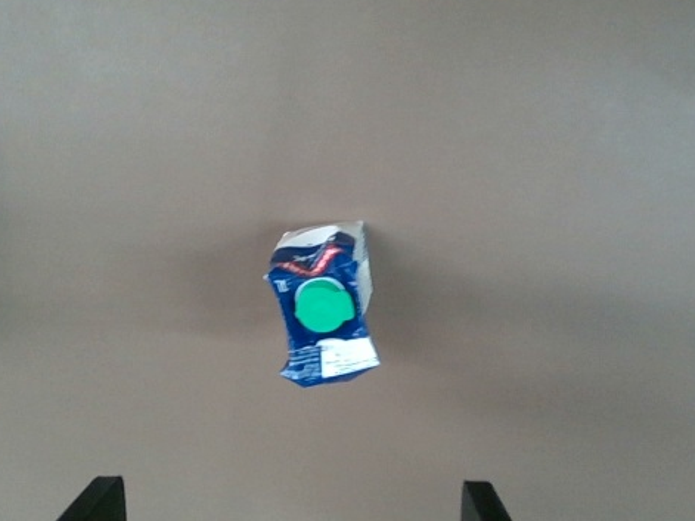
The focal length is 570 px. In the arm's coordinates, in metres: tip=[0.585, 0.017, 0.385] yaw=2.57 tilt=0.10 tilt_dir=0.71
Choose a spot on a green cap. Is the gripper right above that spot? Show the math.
Green cap: at (322, 300)
Going straight down, the gripper lands at: (325, 318)
Gap right in the picture ≈ -0.001 m
Gap up in the picture ≈ 0.011 m
Picture right, in the arm's axes = (cos(yaw), sin(yaw)) = (cos(2.57), sin(2.57)) = (-0.841, 0.541)
Picture up, in the arm's axes = (-sin(yaw), cos(yaw)) = (-0.541, -0.841)
Move = gap right × picture right + gap up × picture up = -0.001 × (-0.841, 0.541) + 0.011 × (-0.541, -0.841) = (-0.005, -0.010) m
Goal = tip + move = (0.585, 0.017) + (-0.005, -0.010) = (0.580, 0.007) m
Distance to move = √((-0.005)² + (-0.010)²) = 0.011 m
Lined up (within 0.02 m)? 0.011 < 0.02, so yes
